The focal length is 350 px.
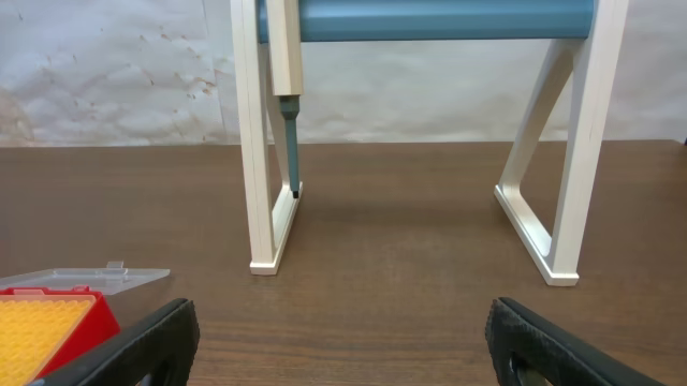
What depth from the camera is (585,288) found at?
0.327 m

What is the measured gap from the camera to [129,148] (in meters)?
0.641

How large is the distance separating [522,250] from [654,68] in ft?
1.502

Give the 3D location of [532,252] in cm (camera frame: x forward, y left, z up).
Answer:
(36.4, -20.0, -5.9)

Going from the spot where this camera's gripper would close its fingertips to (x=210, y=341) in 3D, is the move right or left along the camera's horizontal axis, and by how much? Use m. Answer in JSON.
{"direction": "left", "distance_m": 0.108}

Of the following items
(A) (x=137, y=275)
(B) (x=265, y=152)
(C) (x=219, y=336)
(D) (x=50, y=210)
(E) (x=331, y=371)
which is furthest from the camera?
(D) (x=50, y=210)

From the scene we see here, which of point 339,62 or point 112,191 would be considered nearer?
point 112,191

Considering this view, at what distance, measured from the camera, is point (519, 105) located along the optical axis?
604mm

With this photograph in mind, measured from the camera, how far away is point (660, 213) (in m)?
0.427

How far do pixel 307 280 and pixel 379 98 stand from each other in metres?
0.373

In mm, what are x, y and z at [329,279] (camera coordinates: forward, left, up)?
(348, 12, -83)

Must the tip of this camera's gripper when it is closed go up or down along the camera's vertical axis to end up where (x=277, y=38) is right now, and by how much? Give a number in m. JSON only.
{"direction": "up", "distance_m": 0.149}

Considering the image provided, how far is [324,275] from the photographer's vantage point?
35.3 centimetres

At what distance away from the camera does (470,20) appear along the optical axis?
26.6 centimetres

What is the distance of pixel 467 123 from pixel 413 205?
0.250 meters

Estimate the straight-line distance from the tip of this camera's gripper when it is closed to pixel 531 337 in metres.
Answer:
0.048

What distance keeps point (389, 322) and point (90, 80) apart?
0.635 meters

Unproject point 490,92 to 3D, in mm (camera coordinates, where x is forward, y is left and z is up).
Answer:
(596, -253, 175)

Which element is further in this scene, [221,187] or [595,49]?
[221,187]

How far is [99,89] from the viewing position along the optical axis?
1.985 ft

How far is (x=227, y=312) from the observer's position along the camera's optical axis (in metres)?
0.315

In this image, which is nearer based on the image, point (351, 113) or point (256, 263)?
point (256, 263)

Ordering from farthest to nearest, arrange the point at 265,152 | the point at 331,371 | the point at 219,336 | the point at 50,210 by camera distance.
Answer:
the point at 50,210 > the point at 265,152 > the point at 219,336 > the point at 331,371

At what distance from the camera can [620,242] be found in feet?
1.255

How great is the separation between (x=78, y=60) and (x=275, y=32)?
515mm

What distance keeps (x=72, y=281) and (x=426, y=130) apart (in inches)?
21.45

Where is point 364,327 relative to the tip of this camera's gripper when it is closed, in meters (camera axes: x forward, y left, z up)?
(0.199, -0.020, -0.082)
